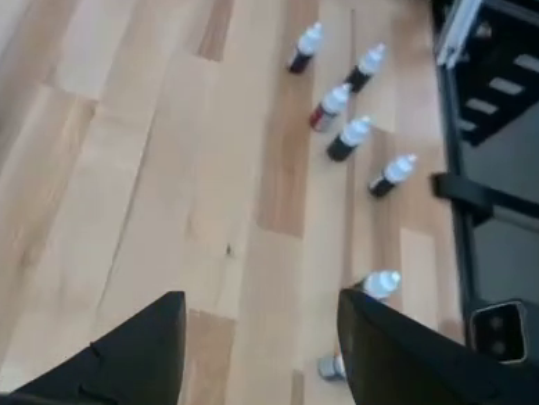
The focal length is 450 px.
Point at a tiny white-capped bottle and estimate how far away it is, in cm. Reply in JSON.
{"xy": [352, 138], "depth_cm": 36.5}
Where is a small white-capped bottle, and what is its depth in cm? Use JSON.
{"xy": [367, 65], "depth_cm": 40.8}
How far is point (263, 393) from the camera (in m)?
0.292
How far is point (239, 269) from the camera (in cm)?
32.3
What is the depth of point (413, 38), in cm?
50.2
